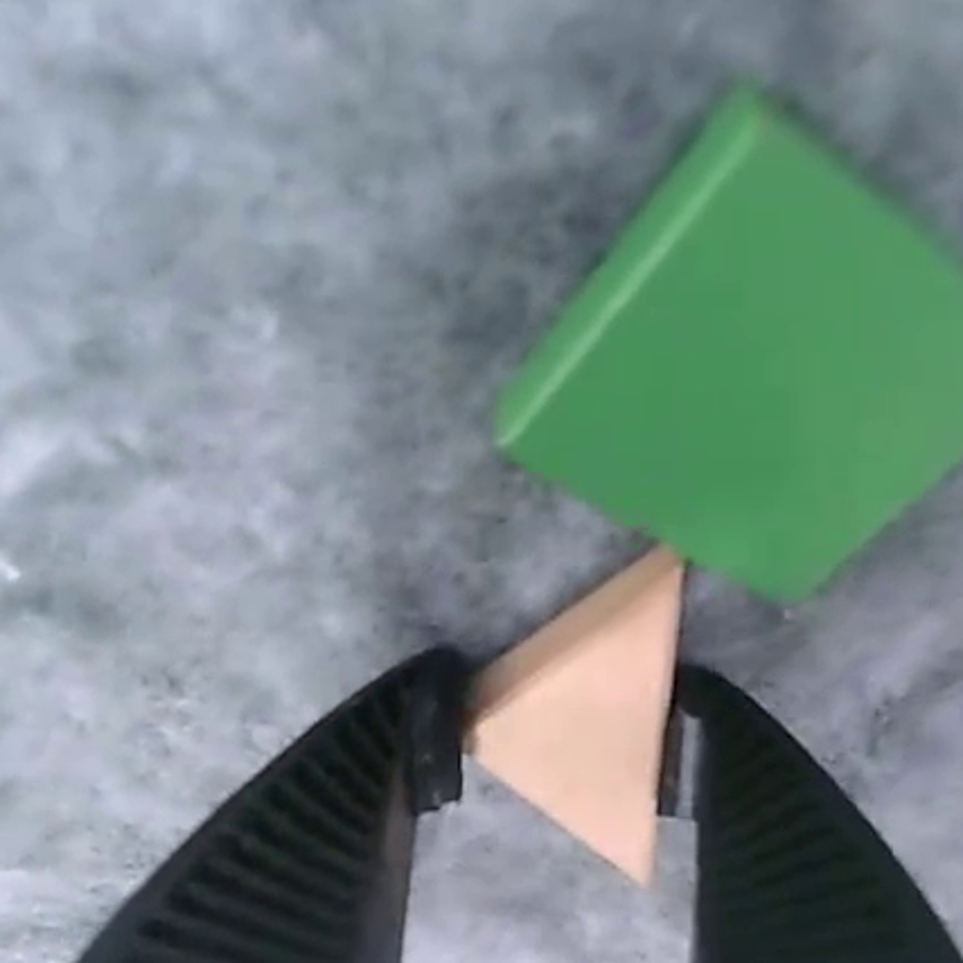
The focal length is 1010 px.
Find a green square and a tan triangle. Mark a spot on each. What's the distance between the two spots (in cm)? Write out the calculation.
Green square: pixel (785, 407), depth: about 8.9 cm
Tan triangle: pixel (587, 711), depth: about 10.8 cm
Offset across the image: about 3.5 cm
Depth offset = 10.8 - 8.9 = 1.9 cm
Distance = sqrt(offset across the image^2 + depth offset^2) = sqrt(3.5^2 + 1.9^2) = 4.0 cm
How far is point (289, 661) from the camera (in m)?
0.116
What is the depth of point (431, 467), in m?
0.102
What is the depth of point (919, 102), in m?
0.083
